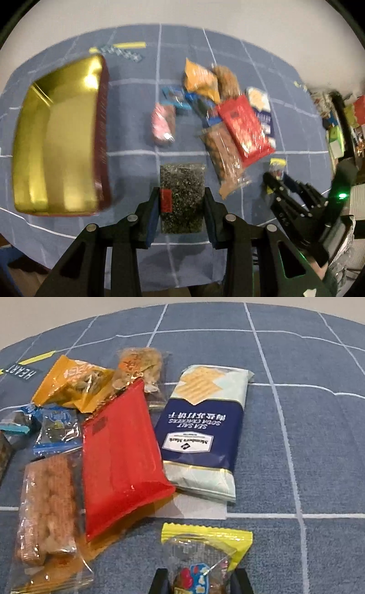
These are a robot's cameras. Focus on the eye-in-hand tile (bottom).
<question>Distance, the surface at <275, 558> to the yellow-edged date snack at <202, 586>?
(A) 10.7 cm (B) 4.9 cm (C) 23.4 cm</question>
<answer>B</answer>
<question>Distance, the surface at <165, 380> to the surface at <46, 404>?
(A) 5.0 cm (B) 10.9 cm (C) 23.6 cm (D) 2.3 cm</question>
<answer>B</answer>
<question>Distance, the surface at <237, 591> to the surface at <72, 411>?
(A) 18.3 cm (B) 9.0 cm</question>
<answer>A</answer>
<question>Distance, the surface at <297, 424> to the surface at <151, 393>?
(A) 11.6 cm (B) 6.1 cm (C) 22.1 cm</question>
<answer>A</answer>
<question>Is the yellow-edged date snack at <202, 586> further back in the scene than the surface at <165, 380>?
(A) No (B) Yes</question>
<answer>A</answer>
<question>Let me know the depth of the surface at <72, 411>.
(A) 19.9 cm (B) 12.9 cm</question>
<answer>A</answer>
